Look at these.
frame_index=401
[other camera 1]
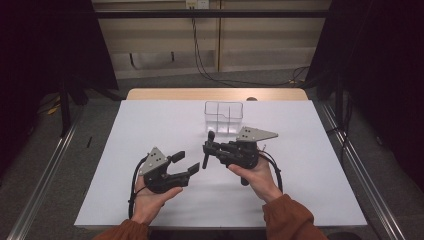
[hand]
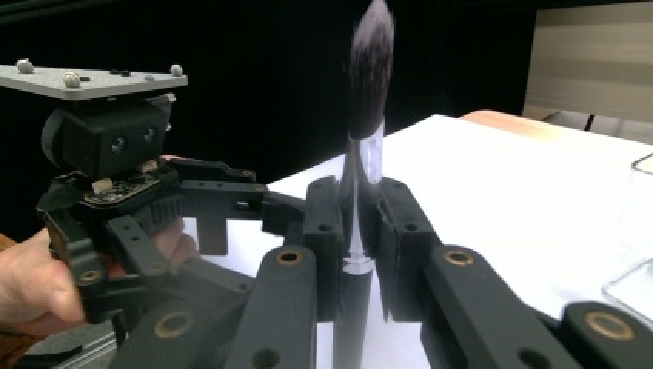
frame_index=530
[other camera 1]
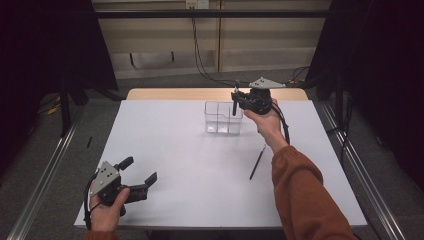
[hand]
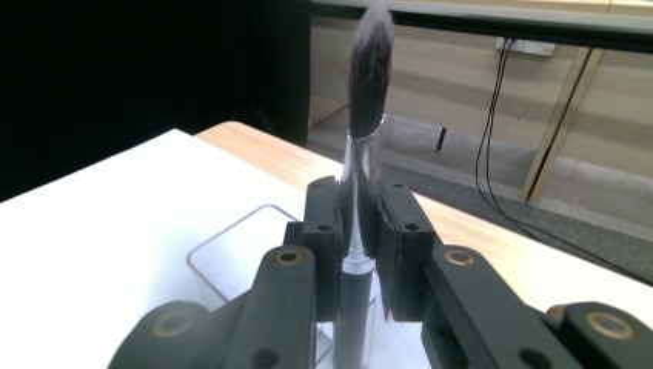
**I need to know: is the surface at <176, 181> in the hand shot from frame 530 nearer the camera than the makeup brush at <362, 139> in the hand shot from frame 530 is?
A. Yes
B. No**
B.

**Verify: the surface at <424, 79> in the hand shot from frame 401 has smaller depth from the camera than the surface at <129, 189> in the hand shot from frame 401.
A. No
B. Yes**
A.

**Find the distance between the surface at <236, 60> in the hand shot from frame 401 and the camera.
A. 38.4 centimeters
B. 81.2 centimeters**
B.

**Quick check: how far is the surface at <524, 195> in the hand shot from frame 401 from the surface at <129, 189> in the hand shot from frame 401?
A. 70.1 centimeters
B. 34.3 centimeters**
B.

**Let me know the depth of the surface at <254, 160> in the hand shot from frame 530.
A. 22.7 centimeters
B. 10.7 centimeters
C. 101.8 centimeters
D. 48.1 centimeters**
D.

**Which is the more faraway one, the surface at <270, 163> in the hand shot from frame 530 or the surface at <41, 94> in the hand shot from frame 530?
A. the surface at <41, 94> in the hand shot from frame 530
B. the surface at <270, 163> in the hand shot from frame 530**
A.

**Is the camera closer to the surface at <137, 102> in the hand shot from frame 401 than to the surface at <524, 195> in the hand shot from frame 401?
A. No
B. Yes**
B.

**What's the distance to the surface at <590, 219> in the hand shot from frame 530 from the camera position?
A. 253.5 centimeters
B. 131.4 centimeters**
B.

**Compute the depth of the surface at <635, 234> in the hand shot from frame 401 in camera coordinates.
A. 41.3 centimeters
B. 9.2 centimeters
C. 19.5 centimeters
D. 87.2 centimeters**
C.

